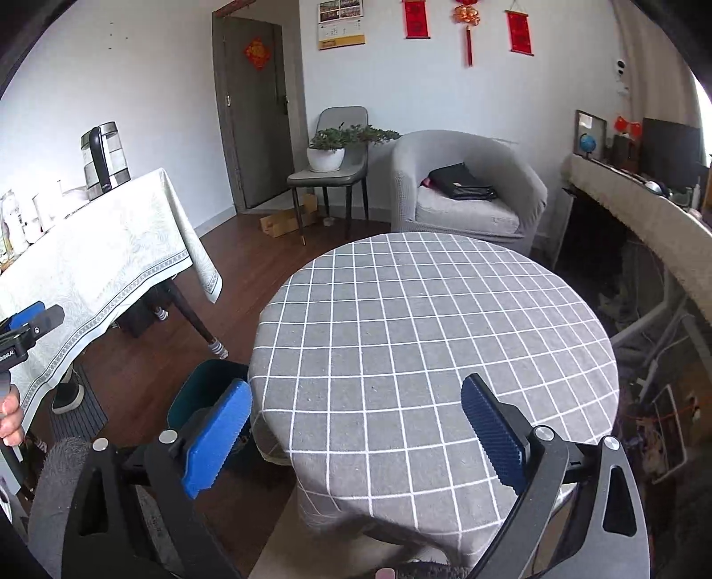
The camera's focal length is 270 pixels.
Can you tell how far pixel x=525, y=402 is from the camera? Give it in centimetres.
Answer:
22.0 centimeters
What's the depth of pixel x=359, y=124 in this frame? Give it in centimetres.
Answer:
142.9 centimeters
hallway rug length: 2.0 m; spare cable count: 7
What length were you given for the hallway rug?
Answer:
The hallway rug is 2.0 m long.
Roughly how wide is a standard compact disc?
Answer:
A standard compact disc is about 12 centimetres across.
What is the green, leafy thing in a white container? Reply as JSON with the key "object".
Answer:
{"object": "potted plant"}
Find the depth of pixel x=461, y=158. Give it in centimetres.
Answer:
133.5 centimeters
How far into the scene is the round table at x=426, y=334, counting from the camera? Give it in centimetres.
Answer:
30.6 centimeters
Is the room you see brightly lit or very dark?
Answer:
Fairly brightly lit
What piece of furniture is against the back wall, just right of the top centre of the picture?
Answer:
A grey armchair
